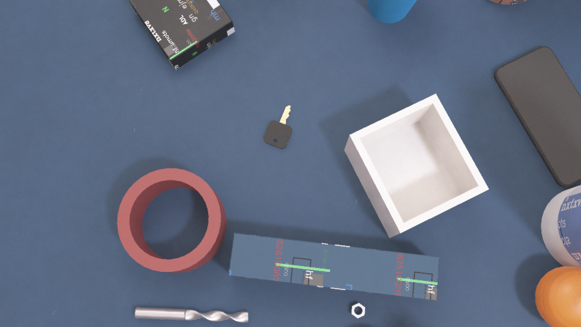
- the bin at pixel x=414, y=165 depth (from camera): 62 centimeters
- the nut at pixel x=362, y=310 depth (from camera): 59 centimeters
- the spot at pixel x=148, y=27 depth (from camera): 63 centimeters
